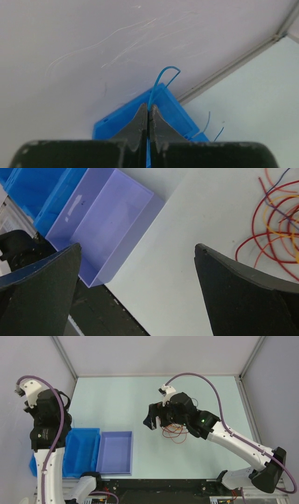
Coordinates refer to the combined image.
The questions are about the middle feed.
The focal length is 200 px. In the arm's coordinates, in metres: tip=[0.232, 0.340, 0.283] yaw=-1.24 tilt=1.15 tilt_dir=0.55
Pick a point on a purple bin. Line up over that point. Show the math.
Purple bin: pixel (106, 223)
Going straight down, the gripper lands at: (198, 260)
Error right in the image ≈ -0.206 m
Error up in the image ≈ 0.089 m
Image right, in the arm's axes = (cos(yaw), sin(yaw)) = (cos(-1.24), sin(-1.24)) = (0.325, -0.946)
Image up, in the arm's axes = (-sin(yaw), cos(yaw)) = (0.946, 0.325)
Move = error right × image right + error up × image up = -0.206 × (0.325, -0.946) + 0.089 × (0.946, 0.325) = (0.017, 0.224) m
New position = tip + move = (0.232, 0.340) + (0.017, 0.224) = (0.249, 0.564) m
Distance to move = √(0.017² + 0.224²) = 0.225 m
Lined up before the move (within 0.02 m)? 0.225 ≥ 0.02, so no
